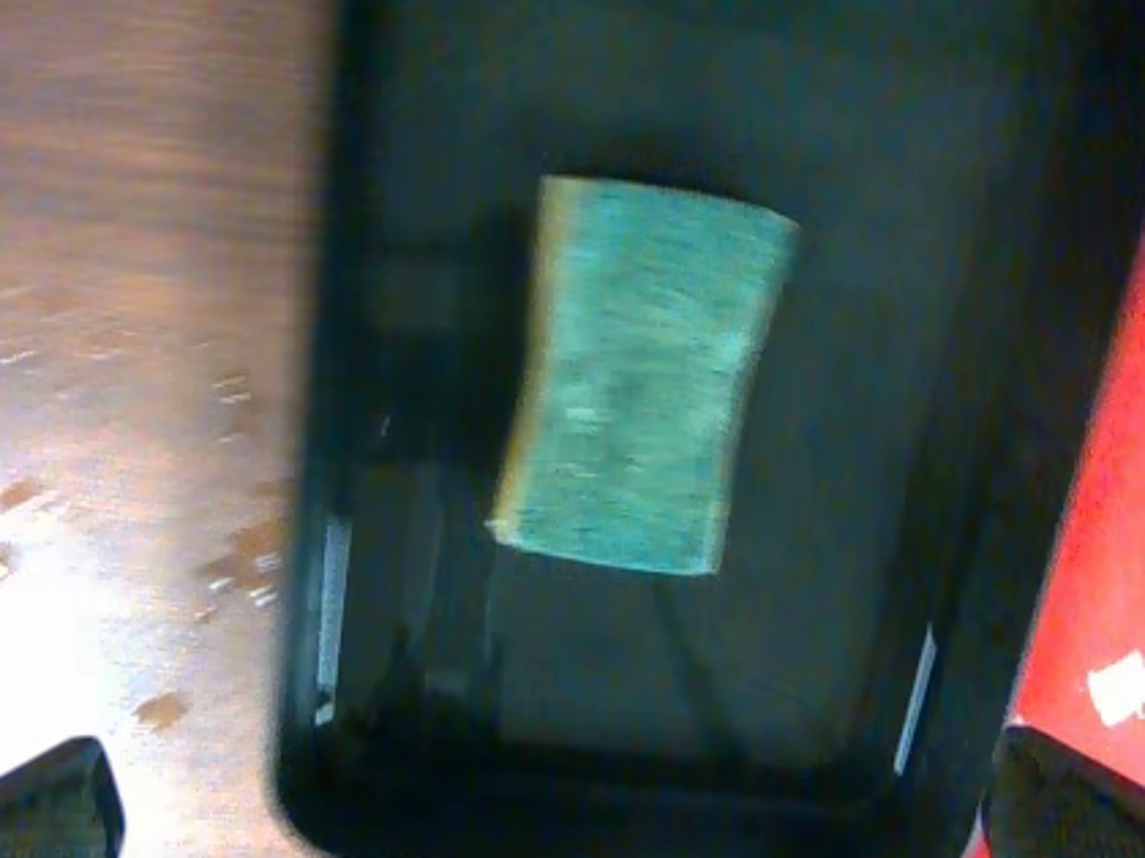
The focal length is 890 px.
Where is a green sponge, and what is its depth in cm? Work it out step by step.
Pixel: (636, 374)
Opposite edges: (612, 569), (672, 189)
Size in the image = sqrt((672 - 612)^2 + (569 - 189)^2) = 385 px
Real size ≈ 9.6 cm
Distance = focal length * real size / size in the image = 890 * 9.6 / 385 = 22.2 cm
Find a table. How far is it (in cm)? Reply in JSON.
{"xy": [9, 497], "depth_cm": 24.3}
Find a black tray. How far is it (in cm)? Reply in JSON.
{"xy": [421, 742], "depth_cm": 26.7}
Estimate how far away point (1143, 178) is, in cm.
20.5
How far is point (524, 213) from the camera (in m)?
0.23
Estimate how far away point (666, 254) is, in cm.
21.3
